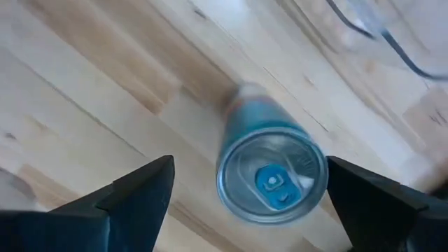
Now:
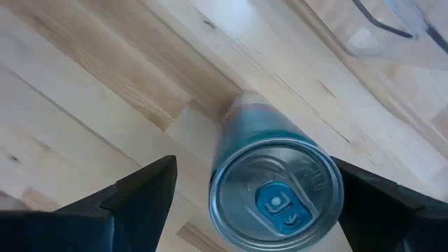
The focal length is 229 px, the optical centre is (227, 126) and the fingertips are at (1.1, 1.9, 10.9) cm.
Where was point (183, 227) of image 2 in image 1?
[172, 205]
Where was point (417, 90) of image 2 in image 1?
[390, 86]
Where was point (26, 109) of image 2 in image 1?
[24, 90]
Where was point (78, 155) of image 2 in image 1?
[73, 135]
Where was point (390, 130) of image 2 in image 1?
[365, 122]
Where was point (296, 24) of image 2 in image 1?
[284, 20]
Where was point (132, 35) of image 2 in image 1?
[126, 21]
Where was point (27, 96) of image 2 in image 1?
[26, 77]
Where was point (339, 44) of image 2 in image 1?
[323, 41]
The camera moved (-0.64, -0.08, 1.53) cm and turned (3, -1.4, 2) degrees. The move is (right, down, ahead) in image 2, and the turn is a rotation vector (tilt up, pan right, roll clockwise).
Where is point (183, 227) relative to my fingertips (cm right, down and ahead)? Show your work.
Match in image 1: (172, 205)
Lens distortion: small
With the camera's turn undone = (172, 205) rotated by (-3, 1.4, -2) degrees = (180, 220)
Parallax in y = 220 − 227 = -7 px, too small to triangulate
Estimated depth ≈ 24.7 cm
Right of the camera = (x − centre x) × depth ÷ focal length = (183 − 227) × 24.7 ÷ 229 = -4.7 cm
Down from the camera = (y − centre y) × depth ÷ focal length = (227 − 126) × 24.7 ÷ 229 = 10.9 cm
Offset = (right, down, depth) − fingertips = (-4.7, 10.9, 24.7) − (1.1, 1.9, 10.9) = (-5.8, 9.0, 13.8) cm
Would closing now pinch that exact spot? no
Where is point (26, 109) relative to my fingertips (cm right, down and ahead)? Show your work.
Match in image 1: (24, 90)
Lens distortion: small
With the camera's turn undone = (24, 90) rotated by (-3, 1.4, -2) degrees = (34, 110)
Parallax in x = 34 − 26 = 8 px, too small to triangulate
Estimated depth ≈ 21.1 cm
Right of the camera ≈ -18.8 cm
Down from the camera ≈ -1.6 cm
Offset = (right, down, depth) − fingertips = (-18.8, -1.6, 21.1) − (1.1, 1.9, 10.9) = (-19.9, -3.5, 10.2) cm
Would closing now pinch that exact spot? no
